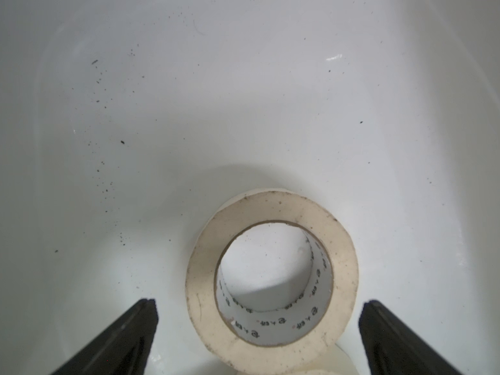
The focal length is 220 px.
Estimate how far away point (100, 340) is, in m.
0.068
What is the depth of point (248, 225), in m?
0.138
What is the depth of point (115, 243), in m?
0.161
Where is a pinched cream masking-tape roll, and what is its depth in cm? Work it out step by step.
Position in the image: (265, 343)
Opposite edges: (230, 365), (312, 201)
Apparent span = √((312 - 230)² + (365 - 201)²) = 183 px
Real span ≈ 11.4 cm
Depth = focal length × real span / apparent span = 220 × 11.4 / 183 = 13.7 cm
